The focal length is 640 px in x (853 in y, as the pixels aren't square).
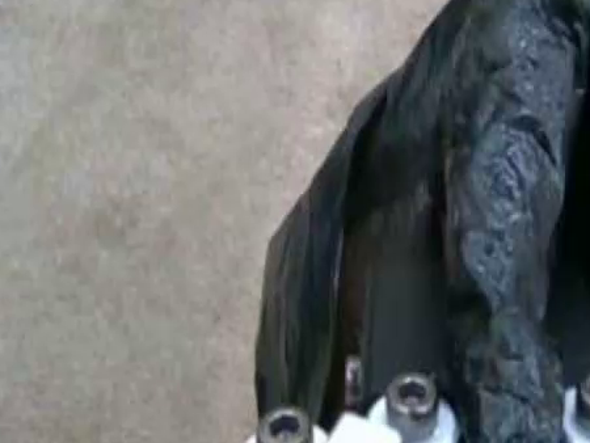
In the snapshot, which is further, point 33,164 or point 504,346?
point 33,164

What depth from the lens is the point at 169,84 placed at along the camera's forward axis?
0.64 meters

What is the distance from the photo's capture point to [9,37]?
24.83 inches

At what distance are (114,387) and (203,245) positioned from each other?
0.12 m

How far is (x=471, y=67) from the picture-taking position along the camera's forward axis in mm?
116

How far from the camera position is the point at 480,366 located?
9.3 cm

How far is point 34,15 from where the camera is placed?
65.0cm

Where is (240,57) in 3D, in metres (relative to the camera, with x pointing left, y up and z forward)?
(0.051, 0.126, 0.679)

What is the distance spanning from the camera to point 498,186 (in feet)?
0.34

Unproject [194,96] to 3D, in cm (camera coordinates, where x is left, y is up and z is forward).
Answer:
(9.1, 8.9, 63.7)

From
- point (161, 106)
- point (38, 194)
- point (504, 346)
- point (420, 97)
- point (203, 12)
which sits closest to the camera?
point (504, 346)

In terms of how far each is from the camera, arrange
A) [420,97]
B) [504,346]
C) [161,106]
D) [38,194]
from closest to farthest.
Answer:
[504,346], [420,97], [38,194], [161,106]

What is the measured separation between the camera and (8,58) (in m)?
0.62

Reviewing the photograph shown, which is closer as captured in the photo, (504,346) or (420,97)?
(504,346)

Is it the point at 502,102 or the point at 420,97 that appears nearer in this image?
the point at 502,102

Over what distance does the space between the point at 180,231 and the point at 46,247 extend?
0.322ft

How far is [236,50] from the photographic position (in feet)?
2.24

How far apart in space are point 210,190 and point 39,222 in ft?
0.44

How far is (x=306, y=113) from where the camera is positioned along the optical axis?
656mm

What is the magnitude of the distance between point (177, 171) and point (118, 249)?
80 mm

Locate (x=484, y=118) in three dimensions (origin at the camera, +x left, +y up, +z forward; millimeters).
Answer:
(-33, 14, 109)

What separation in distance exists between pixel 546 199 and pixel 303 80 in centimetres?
58.7

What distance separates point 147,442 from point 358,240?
358mm
